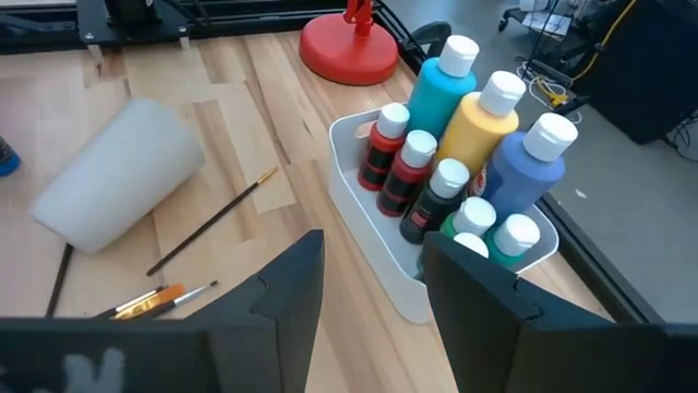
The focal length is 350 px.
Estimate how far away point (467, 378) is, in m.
0.078
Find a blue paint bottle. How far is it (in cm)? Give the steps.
Pixel: (447, 82)
Endpoints: (418, 76), (464, 94)
Apparent span = √((464 − 418)² + (94 − 76)²) = 49 px
Real span ≈ 4.3 cm
Distance = focal length × real span ÷ apparent span = 350 × 4.3 ÷ 49 = 30.7 cm
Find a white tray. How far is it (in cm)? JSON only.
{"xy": [360, 209], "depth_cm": 31.1}
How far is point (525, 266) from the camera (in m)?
0.279
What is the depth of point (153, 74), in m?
0.442
